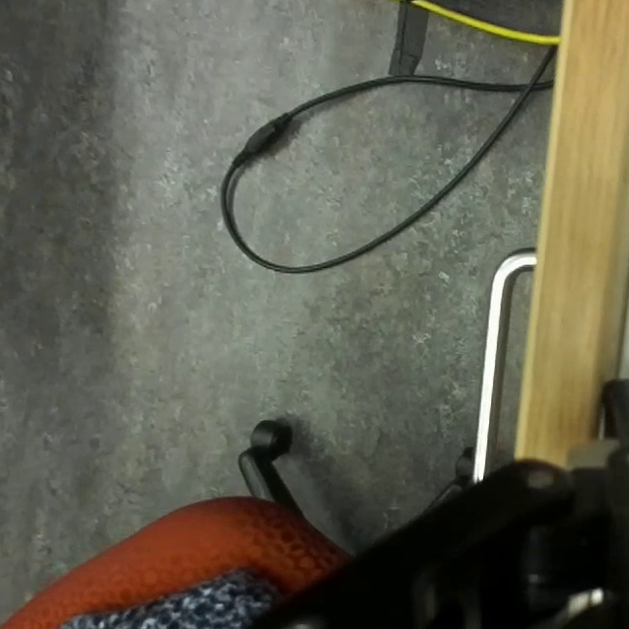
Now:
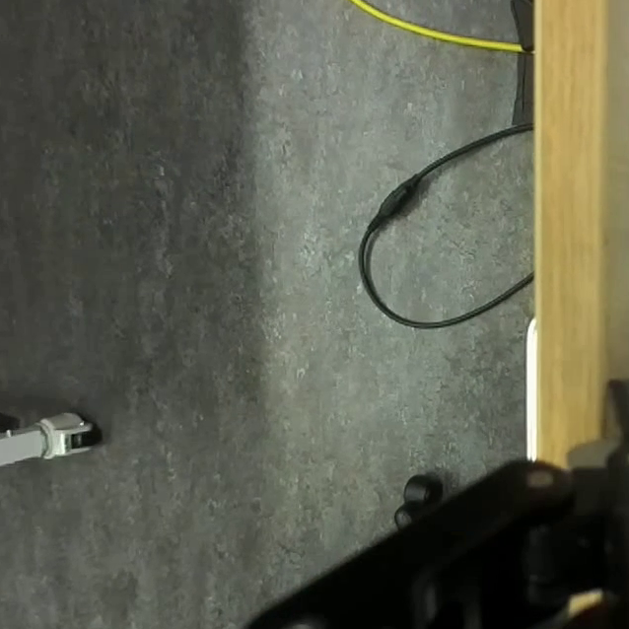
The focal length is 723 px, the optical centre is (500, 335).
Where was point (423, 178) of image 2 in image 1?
[294, 118]
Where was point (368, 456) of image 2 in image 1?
[218, 399]
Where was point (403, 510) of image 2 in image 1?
[248, 454]
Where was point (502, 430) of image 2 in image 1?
[355, 381]
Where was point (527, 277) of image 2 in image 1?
[392, 231]
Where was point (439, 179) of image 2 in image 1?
[310, 121]
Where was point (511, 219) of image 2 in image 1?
[380, 170]
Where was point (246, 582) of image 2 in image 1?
[80, 520]
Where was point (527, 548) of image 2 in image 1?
on the gripper
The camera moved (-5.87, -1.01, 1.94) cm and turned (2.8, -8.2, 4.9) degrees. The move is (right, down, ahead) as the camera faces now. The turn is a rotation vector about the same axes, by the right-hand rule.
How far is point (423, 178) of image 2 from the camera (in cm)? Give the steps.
Same point in image 1: (294, 118)
Lens distortion: small
With the camera's turn undone = (294, 118) rotated by (-2.8, 8.2, -4.9) degrees = (389, 175)
Parallax in x = 389 - 423 = -34 px
Pixels from centre = 389 - 500 = -111 px
Depth = (focal length * move right - pixels from centre * move ahead) / parallax = (723 * (-5.87) - (-111) * 1.94) / (-34) = (-4244.01 - (-215.34)) / (-34) = -4028.67 / (-34) = 118.5 cm
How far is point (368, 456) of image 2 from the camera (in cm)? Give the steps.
Same point in image 1: (218, 399)
Lens distortion: small
With the camera's turn undone = (218, 399) rotated by (-2.8, 8.2, -4.9) degrees = (338, 450)
Parallax in x = 338 - 368 = -30 px
Pixels from centre = 338 - 500 = -162 px
Depth = (focal length * move right - pixels from centre * move ahead) / parallax = (723 * (-5.87) - (-162) * 1.94) / (-30) = (-4244.01 - (-314.28)) / (-30) = -3929.73 / (-30) = 131.0 cm
